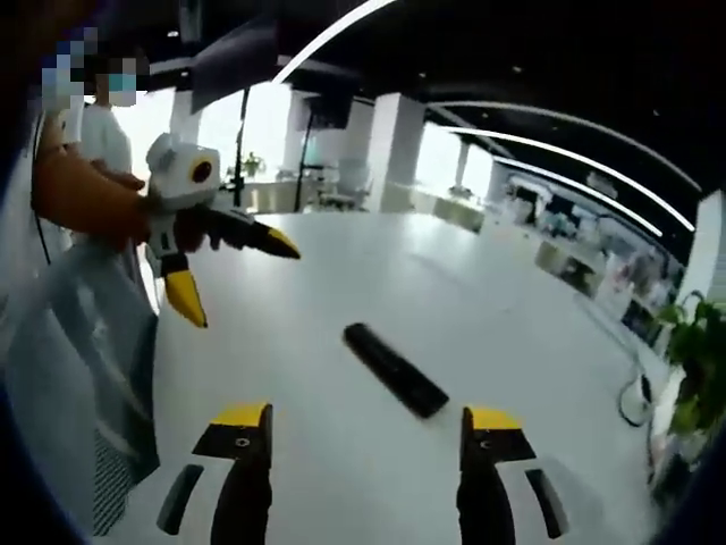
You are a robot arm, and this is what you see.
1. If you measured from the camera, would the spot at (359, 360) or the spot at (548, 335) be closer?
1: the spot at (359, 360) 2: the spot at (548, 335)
1
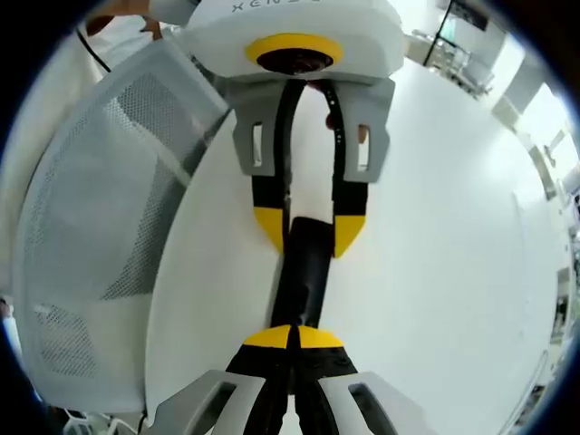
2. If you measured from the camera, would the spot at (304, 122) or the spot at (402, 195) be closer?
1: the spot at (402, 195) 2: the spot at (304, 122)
1
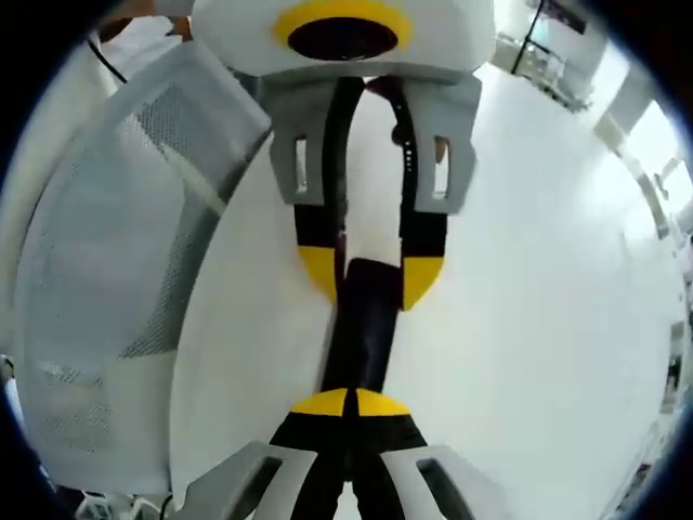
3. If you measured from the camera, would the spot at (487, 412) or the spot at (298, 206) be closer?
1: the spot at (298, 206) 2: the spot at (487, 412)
1
